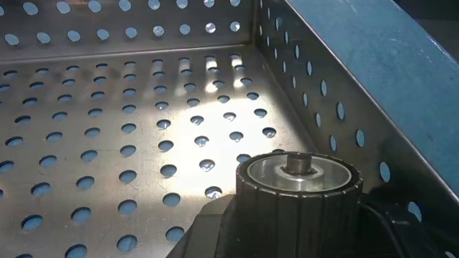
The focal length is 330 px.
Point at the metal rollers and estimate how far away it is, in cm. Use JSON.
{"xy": [298, 206], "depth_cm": 9.0}
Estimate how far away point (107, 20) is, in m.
0.189
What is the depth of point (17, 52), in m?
0.188
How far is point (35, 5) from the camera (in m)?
0.177
